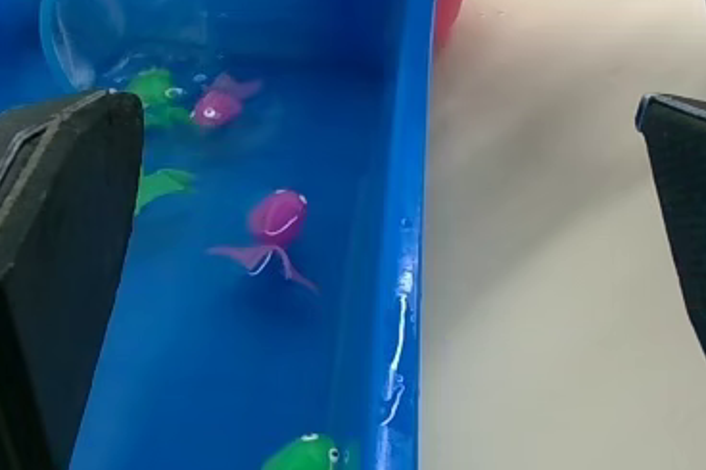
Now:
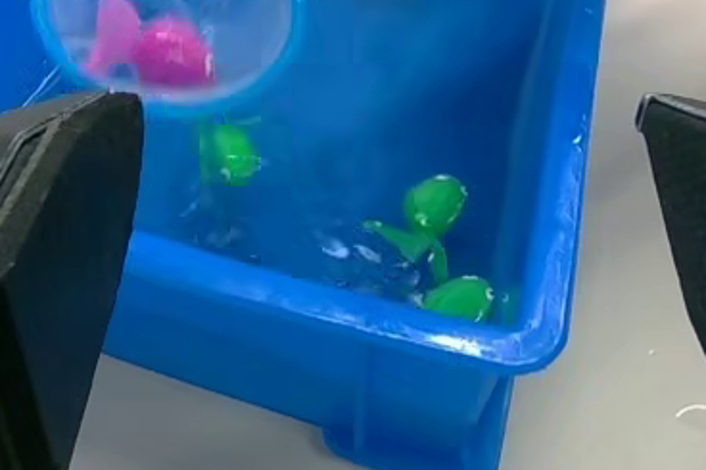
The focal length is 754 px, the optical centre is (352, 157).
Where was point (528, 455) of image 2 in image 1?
out of view
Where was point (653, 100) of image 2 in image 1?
on the gripper
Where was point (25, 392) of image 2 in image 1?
on the gripper
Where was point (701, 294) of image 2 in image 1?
on the gripper
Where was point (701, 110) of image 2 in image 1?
on the gripper
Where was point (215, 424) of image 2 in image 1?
out of view
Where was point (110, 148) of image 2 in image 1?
on the gripper
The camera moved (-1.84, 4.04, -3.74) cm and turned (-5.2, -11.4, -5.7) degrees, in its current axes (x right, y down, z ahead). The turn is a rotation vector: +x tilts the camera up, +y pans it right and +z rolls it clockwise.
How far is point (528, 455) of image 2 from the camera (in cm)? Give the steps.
Match in image 1: out of view, so can't triangulate
Depth ≈ 20.3 cm
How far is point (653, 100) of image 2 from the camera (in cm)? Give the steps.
Match in image 1: it moves with the camera, so can't triangulate
Depth ≈ 9.7 cm
